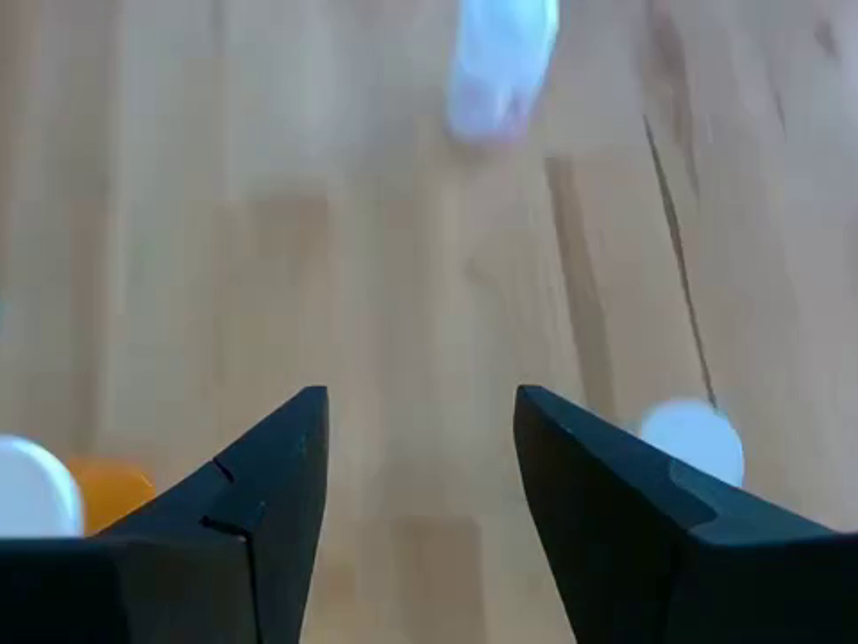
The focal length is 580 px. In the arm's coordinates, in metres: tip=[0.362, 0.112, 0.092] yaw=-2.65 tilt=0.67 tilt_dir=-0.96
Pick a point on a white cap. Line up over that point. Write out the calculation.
White cap: at (692, 435)
Spot straight below the gripper: (441, 460)
Error right in the image ≈ 0.064 m
Error up in the image ≈ 0.002 m
Image right, in the arm's axes = (cos(yaw), sin(yaw)) = (cos(-2.65), sin(-2.65)) = (-0.882, -0.472)
Image up, in the arm's axes = (-sin(yaw), cos(yaw)) = (0.472, -0.882)
Move = error right × image right + error up × image up = 0.064 × (-0.882, -0.472) + 0.002 × (0.472, -0.882) = (-0.056, -0.032) m
Target = tip + move = (0.362, 0.112) + (-0.056, -0.032) = (0.306, 0.080) m
Length of the move = √((-0.056)² + (-0.032)²) = 0.064 m
Lined up before the move (within 0.02 m)? 0.064 ≥ 0.02, so no
